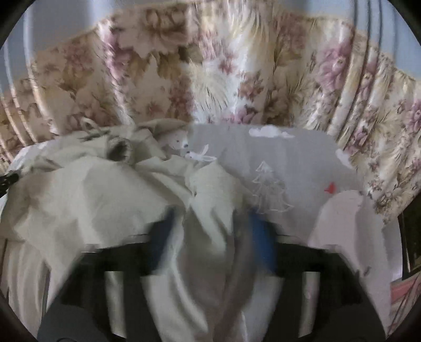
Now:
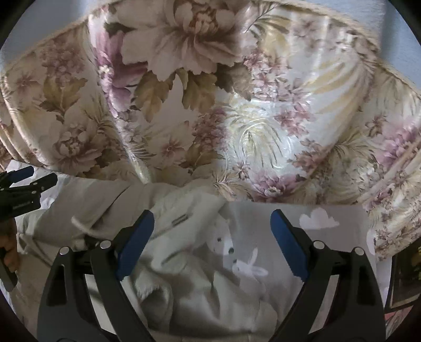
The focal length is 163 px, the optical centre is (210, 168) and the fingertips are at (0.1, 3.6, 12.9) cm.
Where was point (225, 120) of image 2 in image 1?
[191, 85]
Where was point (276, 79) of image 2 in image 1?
[212, 43]
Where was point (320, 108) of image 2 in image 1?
[238, 47]
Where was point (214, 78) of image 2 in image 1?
[178, 56]
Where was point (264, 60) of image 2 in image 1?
[203, 35]
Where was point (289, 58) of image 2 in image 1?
[216, 28]
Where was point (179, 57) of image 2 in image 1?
[152, 43]
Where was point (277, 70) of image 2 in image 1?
[212, 38]
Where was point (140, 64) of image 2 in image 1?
[129, 48]
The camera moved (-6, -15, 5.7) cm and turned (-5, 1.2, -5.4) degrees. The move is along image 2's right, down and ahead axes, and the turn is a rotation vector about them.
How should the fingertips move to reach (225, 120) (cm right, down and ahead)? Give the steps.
Same point in image 1: (191, 85)
Lens distortion: too large to triangulate
Depth by eye: about 27.3 cm
Right of the camera: about 2.7 cm
Down from the camera: about -8.4 cm
From the fingertips = (right, down, depth) - fingertips = (2.7, -8.4, 27.3) - (0.1, 3.6, 12.9) = (2.6, -12.0, 14.4) cm
Would the fingertips close on that exact spot? no
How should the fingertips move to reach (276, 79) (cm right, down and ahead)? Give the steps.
Same point in image 1: (212, 43)
Lens distortion: too large to triangulate
Depth by eye: about 16.8 cm
Right of the camera: about 8.1 cm
Down from the camera: about -11.1 cm
From the fingertips = (right, down, depth) - fingertips = (8.1, -11.1, 16.8) - (0.1, 3.6, 12.9) = (8.0, -14.7, 3.9) cm
Would the fingertips close on that exact spot? no
